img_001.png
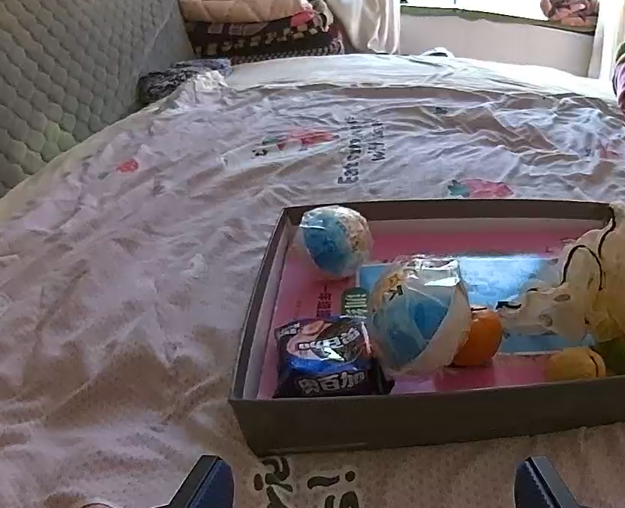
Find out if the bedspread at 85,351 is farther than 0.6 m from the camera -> No.
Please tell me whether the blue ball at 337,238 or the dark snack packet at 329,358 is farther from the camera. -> The blue ball.
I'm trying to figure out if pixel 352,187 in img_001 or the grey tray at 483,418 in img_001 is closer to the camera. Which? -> The grey tray at 483,418 in img_001.
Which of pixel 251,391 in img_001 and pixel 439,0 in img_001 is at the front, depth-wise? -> Pixel 251,391 in img_001.
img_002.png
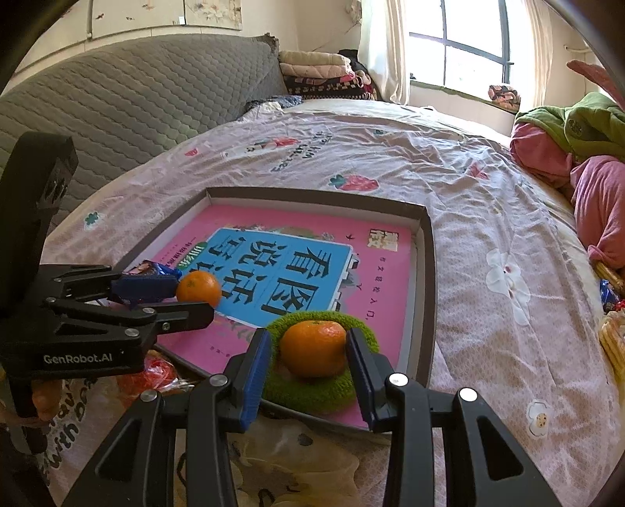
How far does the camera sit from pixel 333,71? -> 1.250 m.
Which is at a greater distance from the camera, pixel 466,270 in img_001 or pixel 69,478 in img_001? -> Pixel 466,270 in img_001.
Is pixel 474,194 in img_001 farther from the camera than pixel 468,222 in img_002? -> Yes.
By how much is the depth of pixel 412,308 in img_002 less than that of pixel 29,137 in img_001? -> 0.604 m.
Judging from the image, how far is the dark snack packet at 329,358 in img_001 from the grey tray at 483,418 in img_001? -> 0.083 m.
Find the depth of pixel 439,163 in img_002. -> 0.402 m.
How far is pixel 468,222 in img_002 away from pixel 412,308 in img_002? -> 0.183 m.
